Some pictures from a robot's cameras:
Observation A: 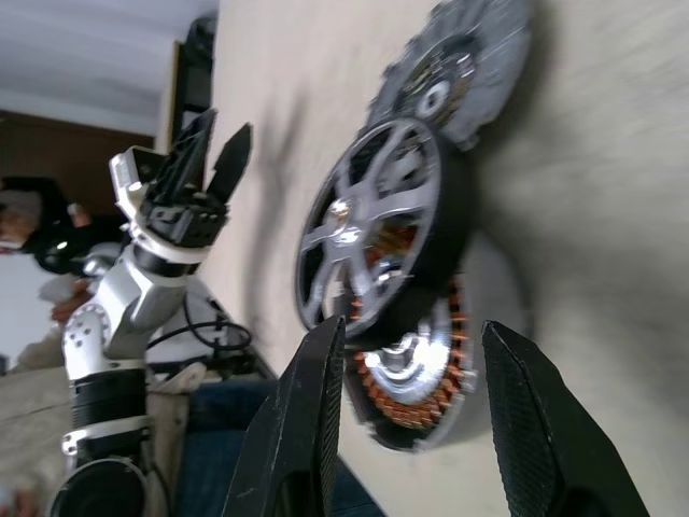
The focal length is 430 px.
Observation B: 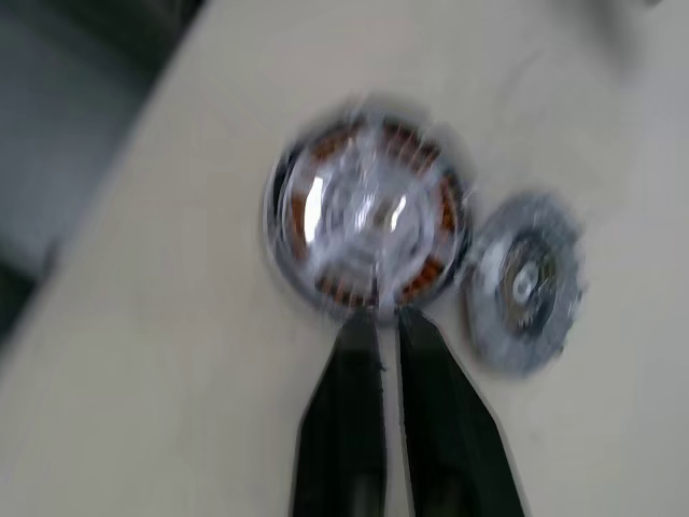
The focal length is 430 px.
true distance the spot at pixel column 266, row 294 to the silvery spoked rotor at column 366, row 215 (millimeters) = 51
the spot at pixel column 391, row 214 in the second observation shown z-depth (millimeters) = 176
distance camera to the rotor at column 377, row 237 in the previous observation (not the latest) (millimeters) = 137
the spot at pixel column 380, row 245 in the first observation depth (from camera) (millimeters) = 135
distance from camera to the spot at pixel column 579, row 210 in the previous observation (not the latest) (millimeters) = 121
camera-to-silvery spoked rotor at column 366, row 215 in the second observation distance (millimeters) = 173
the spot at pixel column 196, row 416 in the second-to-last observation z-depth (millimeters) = 886
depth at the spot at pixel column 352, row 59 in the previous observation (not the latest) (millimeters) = 271
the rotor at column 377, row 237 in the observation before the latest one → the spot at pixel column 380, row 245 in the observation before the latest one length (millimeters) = 4
